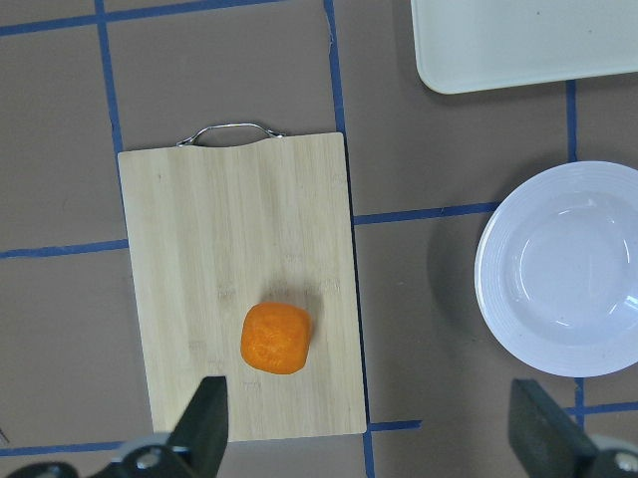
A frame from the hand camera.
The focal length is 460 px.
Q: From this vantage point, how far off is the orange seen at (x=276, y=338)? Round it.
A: It's roughly 0.46 m from the lens.
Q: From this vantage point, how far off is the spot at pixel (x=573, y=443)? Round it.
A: It's roughly 0.11 m from the lens.
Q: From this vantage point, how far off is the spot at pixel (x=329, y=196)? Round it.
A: It's roughly 0.50 m from the lens.
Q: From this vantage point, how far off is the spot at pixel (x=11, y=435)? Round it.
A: It's roughly 0.56 m from the lens.
